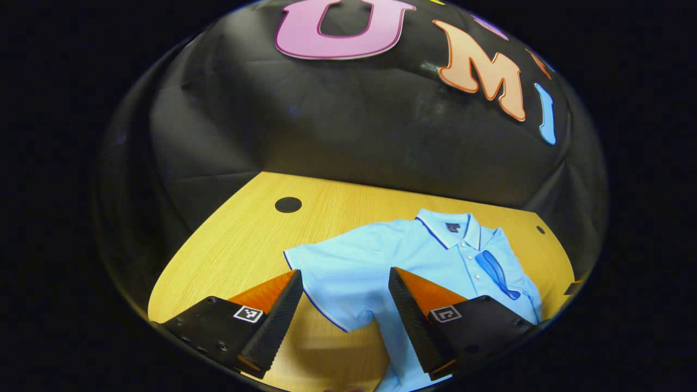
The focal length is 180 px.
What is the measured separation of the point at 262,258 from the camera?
19.2 centimetres

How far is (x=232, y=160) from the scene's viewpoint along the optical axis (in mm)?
365

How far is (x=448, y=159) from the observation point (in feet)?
1.170

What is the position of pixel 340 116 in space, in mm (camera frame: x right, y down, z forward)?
(-17, -198, 323)

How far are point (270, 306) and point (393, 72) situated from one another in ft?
1.418

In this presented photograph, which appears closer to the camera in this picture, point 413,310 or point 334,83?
point 413,310

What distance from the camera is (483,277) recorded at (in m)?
0.198

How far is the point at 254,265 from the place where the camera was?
18.1cm

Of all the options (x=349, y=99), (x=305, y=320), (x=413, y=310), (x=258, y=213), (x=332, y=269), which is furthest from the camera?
(x=349, y=99)

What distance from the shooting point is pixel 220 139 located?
325mm

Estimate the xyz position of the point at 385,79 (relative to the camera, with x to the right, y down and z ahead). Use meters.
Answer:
(0.074, -0.278, 0.268)

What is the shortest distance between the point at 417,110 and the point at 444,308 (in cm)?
37.9

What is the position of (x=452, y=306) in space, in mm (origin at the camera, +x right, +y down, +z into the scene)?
(58, 68, 67)

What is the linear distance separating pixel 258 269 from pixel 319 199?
0.188 meters

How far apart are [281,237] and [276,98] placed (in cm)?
32.3

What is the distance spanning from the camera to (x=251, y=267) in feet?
0.581

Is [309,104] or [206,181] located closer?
[309,104]

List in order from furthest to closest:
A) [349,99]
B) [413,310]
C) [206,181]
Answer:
[206,181] > [349,99] > [413,310]

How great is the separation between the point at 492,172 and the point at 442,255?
335 millimetres

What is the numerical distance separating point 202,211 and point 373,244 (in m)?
0.522

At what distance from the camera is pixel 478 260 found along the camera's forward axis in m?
0.230

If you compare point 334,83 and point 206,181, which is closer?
point 334,83

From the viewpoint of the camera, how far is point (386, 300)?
170mm
